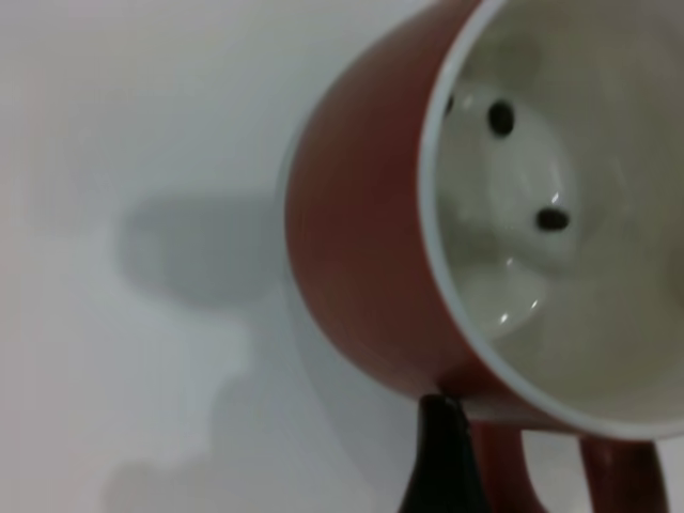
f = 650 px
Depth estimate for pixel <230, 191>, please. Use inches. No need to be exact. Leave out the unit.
7
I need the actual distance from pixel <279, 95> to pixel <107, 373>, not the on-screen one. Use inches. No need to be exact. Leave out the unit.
3
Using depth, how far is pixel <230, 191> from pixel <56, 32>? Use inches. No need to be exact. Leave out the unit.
2
